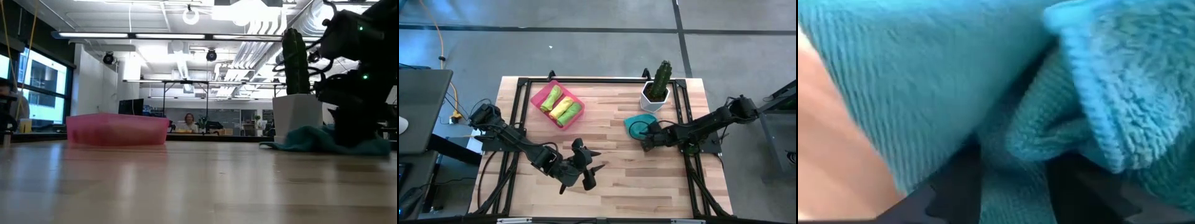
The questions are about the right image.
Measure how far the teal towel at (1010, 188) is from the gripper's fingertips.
0.6 inches
